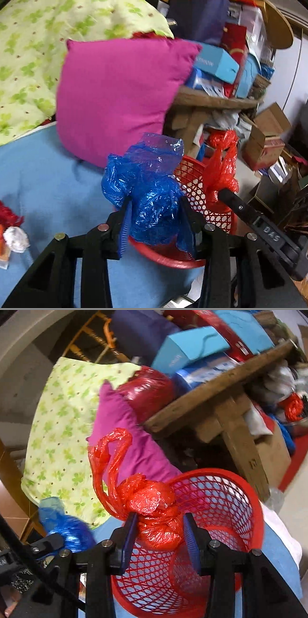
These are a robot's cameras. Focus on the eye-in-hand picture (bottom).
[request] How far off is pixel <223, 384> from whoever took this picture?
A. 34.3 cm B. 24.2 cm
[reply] A. 34.3 cm
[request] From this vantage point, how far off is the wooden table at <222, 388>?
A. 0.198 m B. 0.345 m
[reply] B. 0.345 m
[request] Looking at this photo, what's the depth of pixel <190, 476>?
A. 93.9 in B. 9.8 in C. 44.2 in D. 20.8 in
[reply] B. 9.8 in
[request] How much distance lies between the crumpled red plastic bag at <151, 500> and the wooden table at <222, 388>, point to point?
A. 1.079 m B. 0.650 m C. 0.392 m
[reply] C. 0.392 m
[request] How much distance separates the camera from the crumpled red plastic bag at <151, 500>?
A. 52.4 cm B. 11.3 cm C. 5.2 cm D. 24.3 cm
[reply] B. 11.3 cm
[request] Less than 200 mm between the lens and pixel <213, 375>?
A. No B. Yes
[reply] A. No
